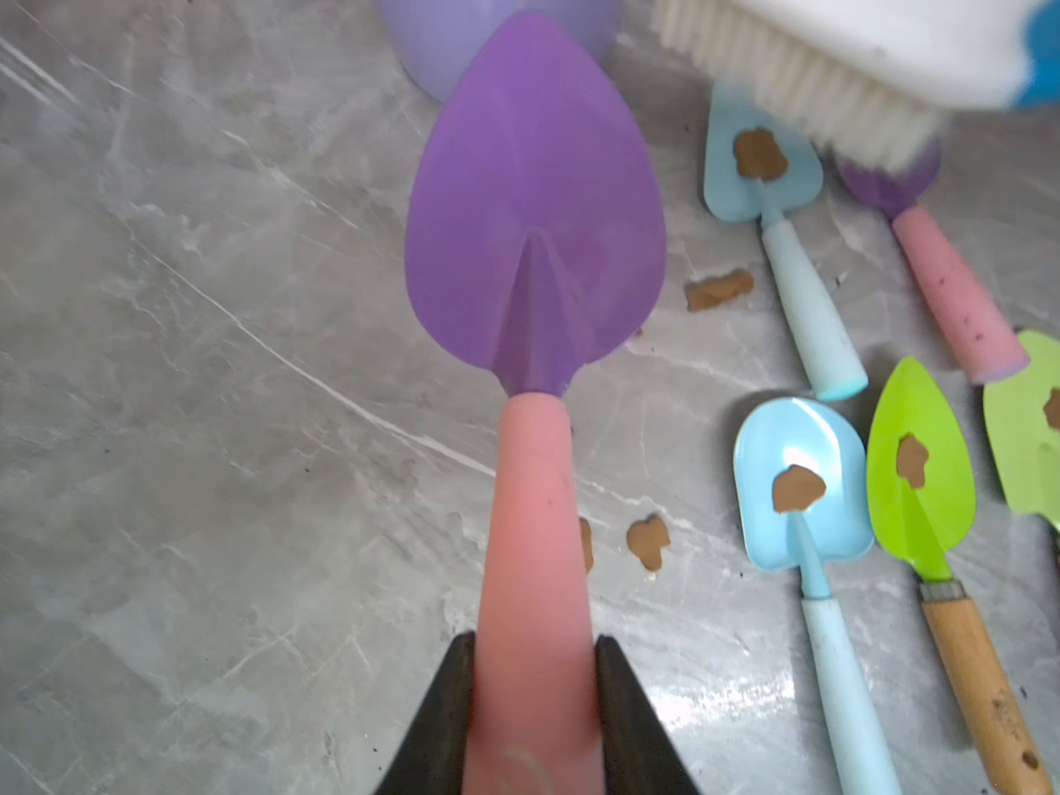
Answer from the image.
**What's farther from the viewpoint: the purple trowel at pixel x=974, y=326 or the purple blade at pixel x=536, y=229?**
the purple trowel

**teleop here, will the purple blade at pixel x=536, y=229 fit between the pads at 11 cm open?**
yes

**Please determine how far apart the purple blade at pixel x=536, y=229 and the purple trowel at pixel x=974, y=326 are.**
26.2 cm

